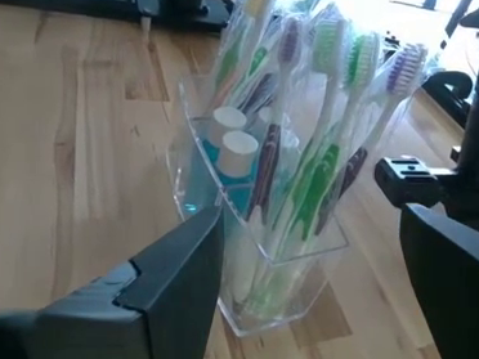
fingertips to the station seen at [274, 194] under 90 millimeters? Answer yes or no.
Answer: no
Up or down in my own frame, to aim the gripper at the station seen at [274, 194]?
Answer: down
